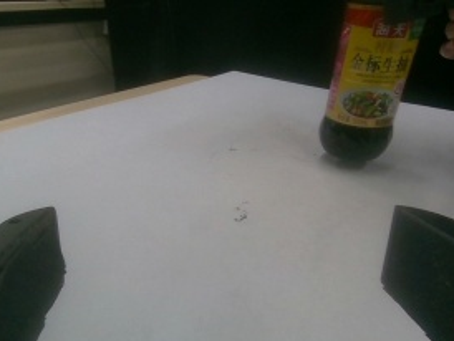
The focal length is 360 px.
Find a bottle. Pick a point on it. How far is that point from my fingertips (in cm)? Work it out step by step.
Where the fingertips would meet: at (219, 219), depth: about 11.2 cm
Bottle: at (378, 43), depth: about 28.1 cm
Forward = object depth - fingertip depth = 28.1 - 11.2 = 16.9 cm
Right of the fingertips: about 14.2 cm
Down from the fingertips: about -12.9 cm
Total distance = sqrt(forward^2 + right^2 + down^2) = sqrt(16.9^2 + 14.2^2 + (-12.9)^2) = 25.6 cm
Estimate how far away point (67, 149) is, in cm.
38.2
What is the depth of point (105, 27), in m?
1.785
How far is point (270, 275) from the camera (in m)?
0.225
